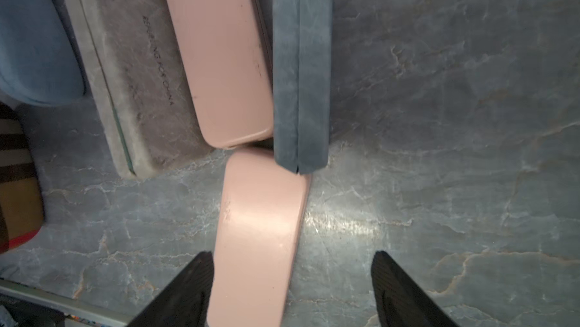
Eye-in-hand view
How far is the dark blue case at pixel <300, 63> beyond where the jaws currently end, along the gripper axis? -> 6.5 centimetres.
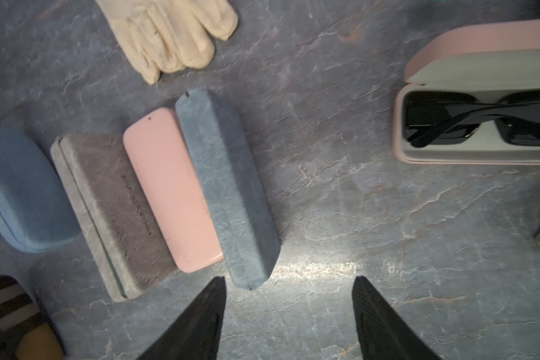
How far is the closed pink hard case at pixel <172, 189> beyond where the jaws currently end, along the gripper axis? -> 12.0 centimetres.
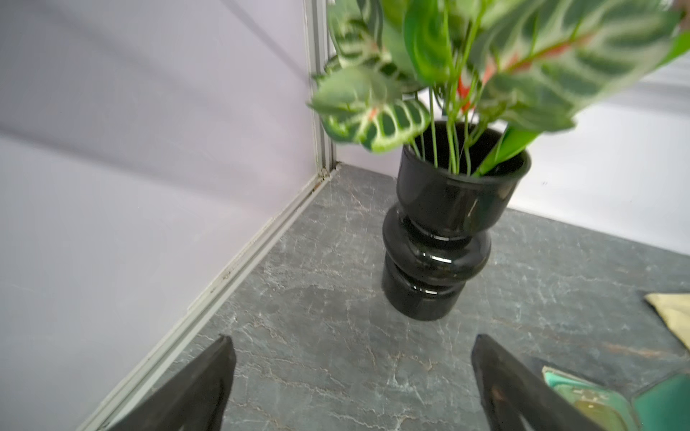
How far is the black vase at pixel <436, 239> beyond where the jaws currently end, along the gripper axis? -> 11.5 centimetres.
